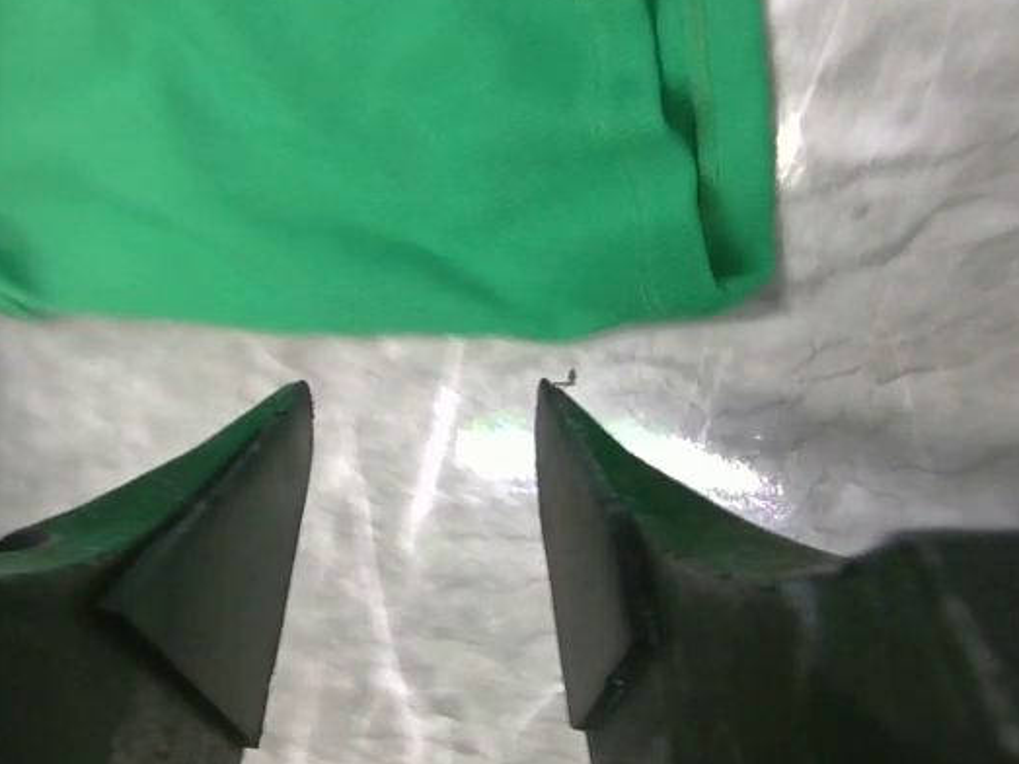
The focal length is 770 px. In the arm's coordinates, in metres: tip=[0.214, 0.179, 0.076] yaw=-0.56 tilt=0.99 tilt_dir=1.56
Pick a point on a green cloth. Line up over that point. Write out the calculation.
Green cloth: at (283, 90)
Spot straight below the gripper: (591, 365)
Gap right in the picture: about -0.113 m
Gap up in the picture: about 0.084 m
Picture right, in the arm's axes = (cos(yaw), sin(yaw)) = (cos(-0.56), sin(-0.56)) = (0.847, -0.531)
Picture up, in the arm's axes = (-sin(yaw), cos(yaw)) = (0.531, 0.847)
Move = gap right * picture right + gap up * picture up = -0.113 * (0.847, -0.531) + 0.084 * (0.531, 0.847) = (-0.051, 0.131) m
Target = tip + move = (0.214, 0.179) + (-0.051, 0.131) = (0.163, 0.310) m
Distance to move = sqrt((-0.051)^2 + 0.131^2) = 0.141 m
Already lined up (within 0.02 m)? 0.141 >= 0.02, so no
